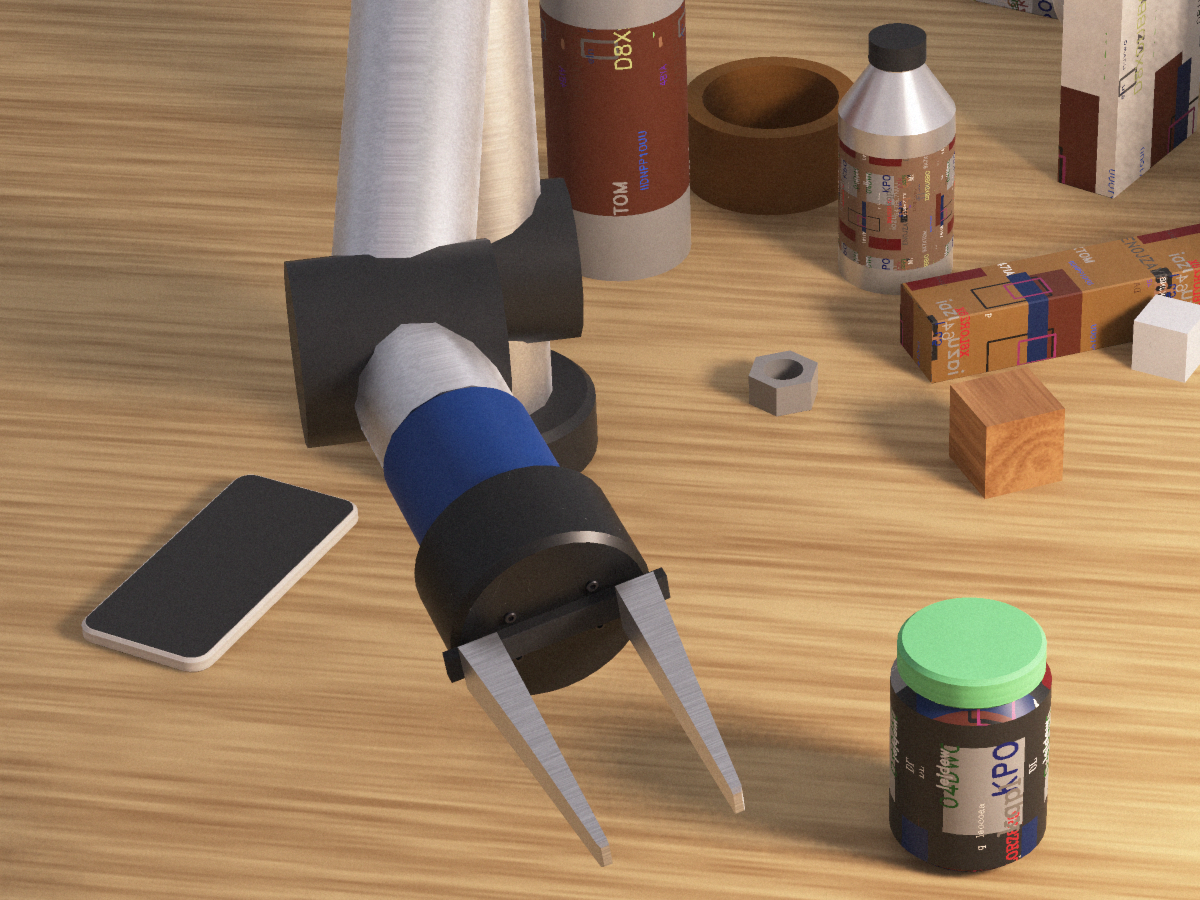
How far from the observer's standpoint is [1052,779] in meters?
1.597

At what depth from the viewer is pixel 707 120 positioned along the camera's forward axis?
2.016 metres

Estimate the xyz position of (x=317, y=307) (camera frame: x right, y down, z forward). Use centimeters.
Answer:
(-11.5, -5.8, 149.5)

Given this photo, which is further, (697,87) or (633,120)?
(697,87)

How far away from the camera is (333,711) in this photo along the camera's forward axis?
1.657 meters

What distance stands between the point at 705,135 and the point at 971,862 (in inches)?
23.56

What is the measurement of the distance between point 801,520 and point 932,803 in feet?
0.899

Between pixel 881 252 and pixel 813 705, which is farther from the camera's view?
pixel 881 252

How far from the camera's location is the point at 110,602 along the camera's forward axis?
172.1 cm

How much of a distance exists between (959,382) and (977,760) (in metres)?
0.400

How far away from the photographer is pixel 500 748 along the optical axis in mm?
1630

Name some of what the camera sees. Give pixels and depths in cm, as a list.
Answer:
- phone (220, 573): 173.7 cm

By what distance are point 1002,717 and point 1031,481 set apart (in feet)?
1.002

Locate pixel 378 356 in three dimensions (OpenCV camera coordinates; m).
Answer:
(-0.090, -0.038, 1.490)

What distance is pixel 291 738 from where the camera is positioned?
1.641m

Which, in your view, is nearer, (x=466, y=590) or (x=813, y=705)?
(x=466, y=590)

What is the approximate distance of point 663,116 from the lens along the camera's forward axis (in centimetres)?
192.5

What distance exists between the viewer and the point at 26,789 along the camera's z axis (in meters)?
1.617
